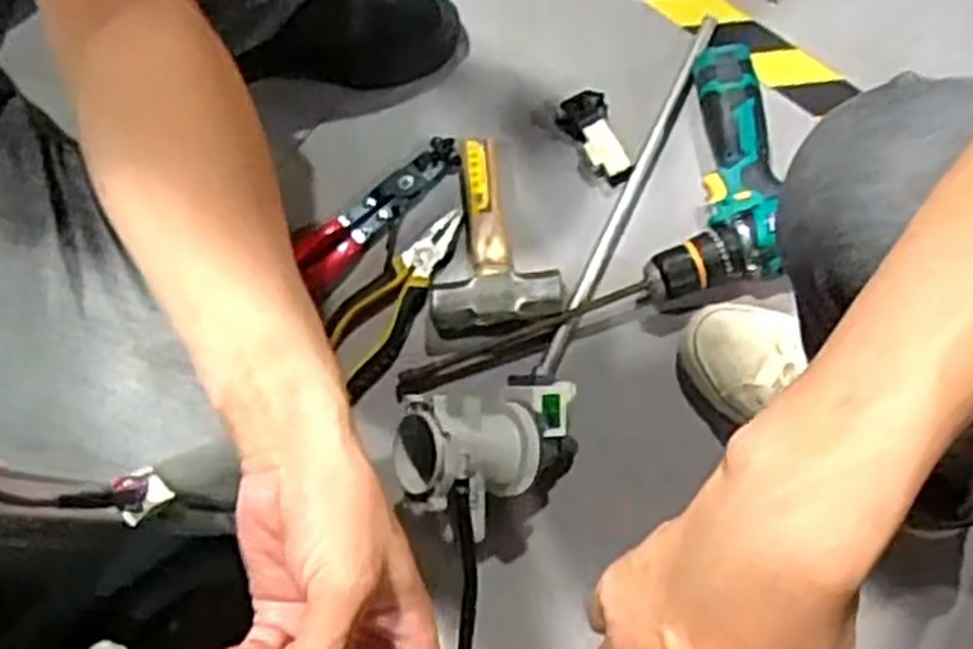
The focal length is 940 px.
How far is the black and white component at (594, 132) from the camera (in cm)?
84.6
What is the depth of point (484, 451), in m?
0.680
